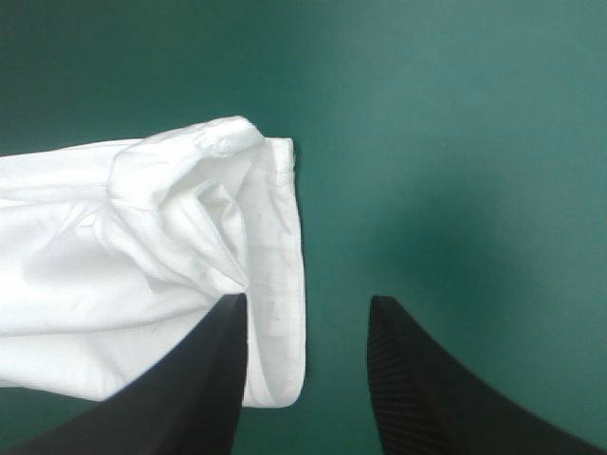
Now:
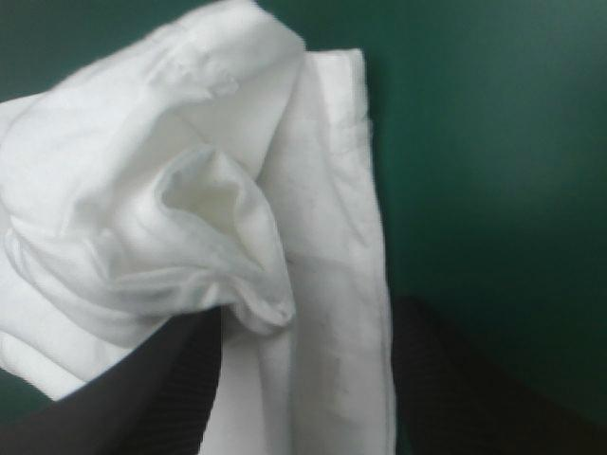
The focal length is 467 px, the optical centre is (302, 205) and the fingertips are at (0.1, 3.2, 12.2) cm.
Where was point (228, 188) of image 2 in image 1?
[222, 202]
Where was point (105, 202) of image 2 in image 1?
[163, 197]
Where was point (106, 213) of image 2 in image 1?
[161, 203]
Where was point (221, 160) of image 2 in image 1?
[221, 187]
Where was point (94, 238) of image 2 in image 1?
[158, 212]
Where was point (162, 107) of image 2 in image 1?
[199, 157]
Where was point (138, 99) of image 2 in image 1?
[188, 151]
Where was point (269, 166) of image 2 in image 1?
[239, 195]
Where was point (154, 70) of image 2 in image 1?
[197, 140]
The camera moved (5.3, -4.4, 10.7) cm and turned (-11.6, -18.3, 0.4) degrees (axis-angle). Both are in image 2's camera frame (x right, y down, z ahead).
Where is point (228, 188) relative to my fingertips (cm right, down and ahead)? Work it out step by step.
In image 1: (222, 202)
Lens distortion: small
With the camera's turn undone = (222, 202) rotated by (11.6, 18.3, -0.4) degrees = (373, 105)
Parallax in x = 373 - 228 = 145 px
Pixels from centre = 373 - 302 = 71 px
Depth = (focal length × move right - pixels from centre × move ahead) / parallax = (467 × 5.3 - 71 × 10.7) / 145 = (2475.1 - 759.7) / 145 = 1715.4 / 145 = 11.8 cm
Right of the camera = (x - centre x) × depth / focal length = (228 - 302) × 11.8 / 467 = -1.9 cm
Down from the camera = (y - centre y) × depth / focal length = (188 - 205) × 11.8 / 467 = -0.4 cm
From the fingertips = (right, down, depth) - fingertips = (-1.9, -0.4, 11.8) - (0.1, 3.2, 12.2) = (-2.0, -3.6, -0.4) cm
Would the fingertips close on that exact spot? no
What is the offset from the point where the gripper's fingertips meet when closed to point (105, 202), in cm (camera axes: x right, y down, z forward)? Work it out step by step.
In image 1: (163, 197)
Lens distortion: small
With the camera's turn undone = (163, 197) rotated by (11.6, 18.3, -0.4) degrees = (315, 103)
Parallax in x = 315 - 105 = 210 px
Pixels from centre = 315 - 302 = 13 px
Depth = (focal length × move right - pixels from centre × move ahead) / parallax = (467 × 5.3 - 13 × 10.7) / 210 = (2475.1 - 139.1) / 210 = 2336 / 210 = 11.1 cm
Right of the camera = (x - centre x) × depth / focal length = (105 - 302) × 11.1 / 467 = -4.7 cm
Down from the camera = (y - centre y) × depth / focal length = (202 - 205) × 11.1 / 467 = -0.1 cm
From the fingertips = (right, down, depth) - fingertips = (-4.7, -0.1, 11.1) - (0.1, 3.2, 12.2) = (-4.8, -3.3, -1.1) cm
Would the fingertips close on that exact spot? no
